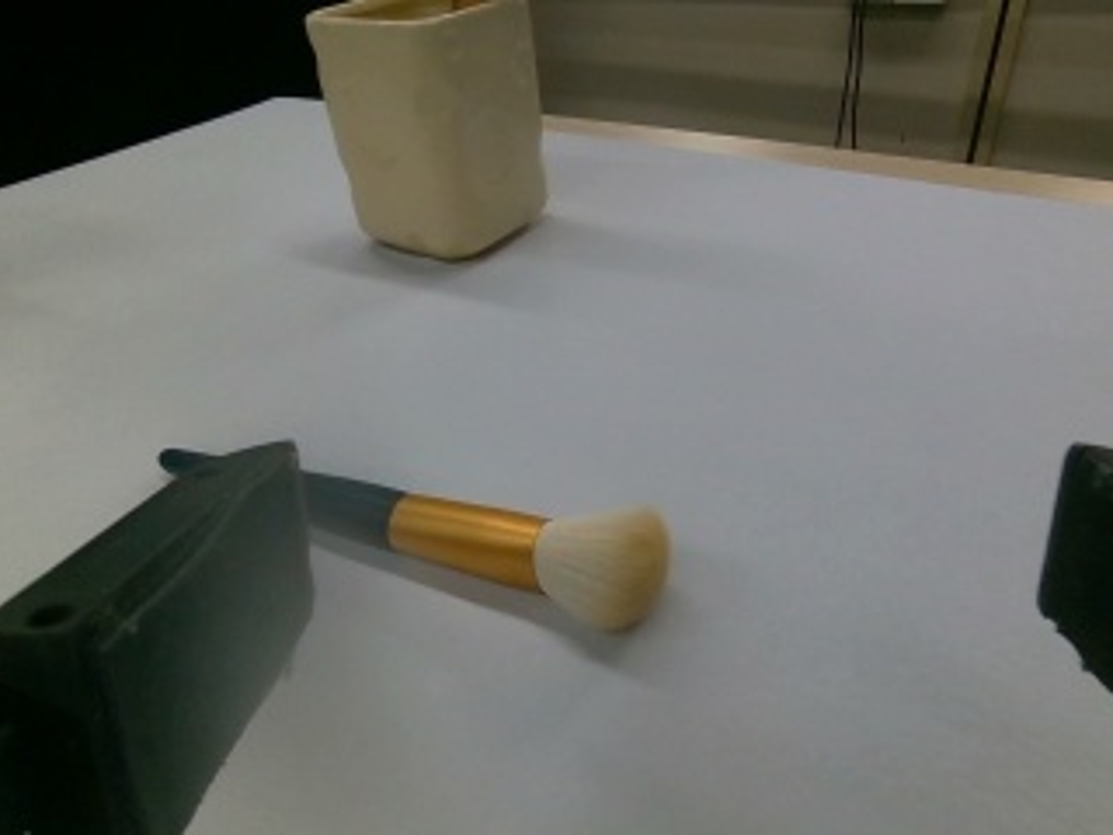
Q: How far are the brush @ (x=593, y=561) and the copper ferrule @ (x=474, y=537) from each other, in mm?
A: 37 millimeters
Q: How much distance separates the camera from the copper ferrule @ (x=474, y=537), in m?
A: 0.197 meters
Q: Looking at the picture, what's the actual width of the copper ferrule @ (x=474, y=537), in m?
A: 0.017 meters
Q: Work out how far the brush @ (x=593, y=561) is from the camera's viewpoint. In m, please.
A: 0.177 meters
